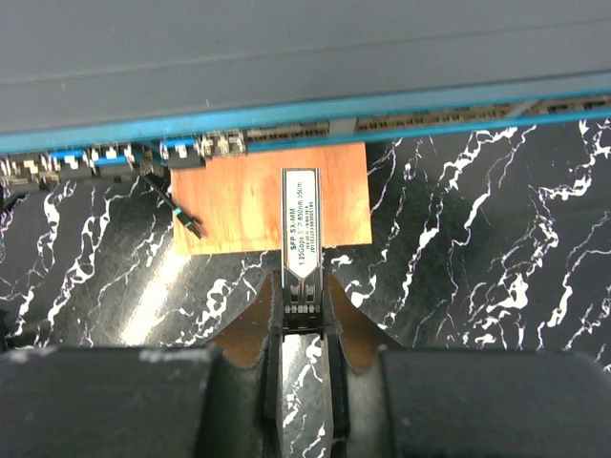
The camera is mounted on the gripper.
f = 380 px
Determine whether the spot at (565, 63) is located at a distance greater than 16cm from the camera. No.
Range to the ports at pixel (192, 149)? I need it in cm. Use a full sentence. The ports at pixel (192, 149) is at a depth of 12.7cm.
Tell me how far into the scene the plug at pixel (303, 224) sits, measured from the camera. I need it in cm. Use a full sentence. The z-distance from the camera to the plug at pixel (303, 224) is 12.4cm.
Which is nearest the camera out of the spot at (67, 247) and the spot at (427, 113)? Use a full sentence. Of the spot at (67, 247) and the spot at (427, 113), the camera is closer to the spot at (427, 113).
